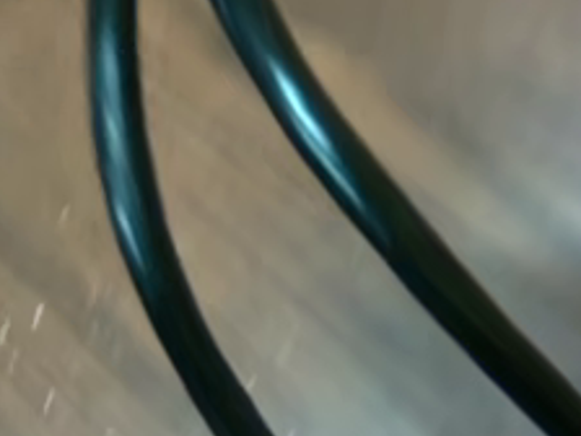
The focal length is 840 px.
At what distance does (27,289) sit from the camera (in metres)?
0.189

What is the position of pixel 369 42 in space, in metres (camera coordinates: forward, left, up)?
(0.173, -0.015, 0.035)

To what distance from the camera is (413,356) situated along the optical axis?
0.522 feet

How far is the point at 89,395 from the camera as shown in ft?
0.587

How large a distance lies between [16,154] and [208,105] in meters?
0.051

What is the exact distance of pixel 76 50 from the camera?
196 millimetres

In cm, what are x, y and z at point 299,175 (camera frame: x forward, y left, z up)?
(17.3, -0.1, 0.8)

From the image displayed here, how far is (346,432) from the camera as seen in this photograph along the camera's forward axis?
160mm

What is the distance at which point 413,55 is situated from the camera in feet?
0.557

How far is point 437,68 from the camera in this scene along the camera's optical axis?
6.60 inches

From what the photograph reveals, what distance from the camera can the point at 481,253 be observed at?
0.159 metres

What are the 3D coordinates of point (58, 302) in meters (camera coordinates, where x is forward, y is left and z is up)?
(0.185, 0.053, -0.019)

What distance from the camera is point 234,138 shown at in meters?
0.179
